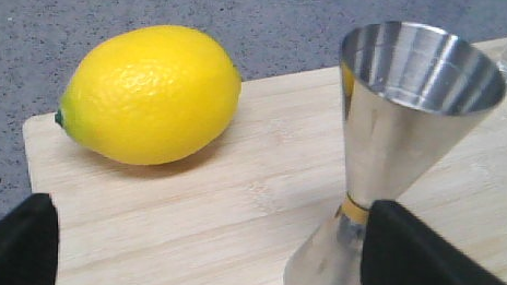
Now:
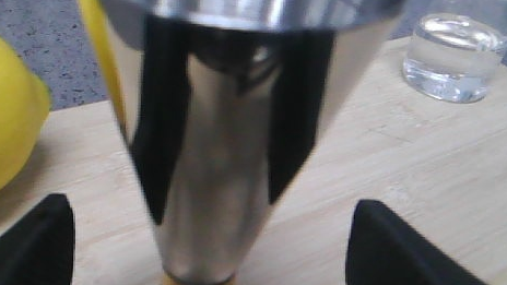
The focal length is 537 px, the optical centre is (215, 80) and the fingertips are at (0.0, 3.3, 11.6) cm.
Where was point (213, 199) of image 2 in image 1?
[383, 177]
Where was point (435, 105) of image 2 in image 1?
out of view
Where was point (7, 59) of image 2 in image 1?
[224, 59]
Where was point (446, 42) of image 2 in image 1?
out of view
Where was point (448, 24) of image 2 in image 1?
out of view
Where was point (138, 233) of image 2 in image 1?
[295, 175]
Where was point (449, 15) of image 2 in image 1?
out of view
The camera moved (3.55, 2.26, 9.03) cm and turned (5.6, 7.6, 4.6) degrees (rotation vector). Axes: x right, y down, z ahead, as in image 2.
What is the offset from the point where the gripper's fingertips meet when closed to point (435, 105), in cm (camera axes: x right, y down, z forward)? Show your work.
Same point in image 1: out of view, so can't triangulate
Estimated depth ≈ 27.7 cm
Right of the camera = (x − centre x) × depth ÷ focal length = (435 − 215) × 27.7 ÷ 537 = 11.3 cm
Down from the camera = (y − centre y) × depth ÷ focal length = (105 − 80) × 27.7 ÷ 537 = 1.3 cm
From the fingertips = (right, down, depth) − fingertips = (11.3, 1.3, 27.7) − (0.0, 3.3, 11.6) = (11.3, -2.0, 16.1) cm
Is that point where the fingertips would close? no
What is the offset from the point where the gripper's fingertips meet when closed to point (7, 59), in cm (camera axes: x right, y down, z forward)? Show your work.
Same point in image 1: (224, 59)
Lens distortion: small
Corrected for the turn = (224, 59) rotated by (-5.6, -7.6, -4.6) degrees = (153, 114)
Shift in x = 153 − 7 = 146 px
Pixels from centre = 153 − 215 = -62 px
Depth = (focal length × move right − pixels from centre × move ahead) ÷ shift = (537 × 3.55 − (-62) × 9.03) ÷ 146 = (1906.35 − (-559.86)) ÷ 146 = 2466.21 ÷ 146 = 16.9 cm
Right of the camera = (x − centre x) × depth ÷ focal length = (7 − 215) × 16.9 ÷ 537 = -6.5 cm
Down from the camera = (y − centre y) × depth ÷ focal length = (59 − 80) × 16.9 ÷ 537 = -0.7 cm
From the fingertips = (right, down, depth) − fingertips = (-6.5, -0.7, 16.9) − (0.0, 3.3, 11.6) = (-6.5, -4.0, 5.3) cm
Is that point where the fingertips would close? no
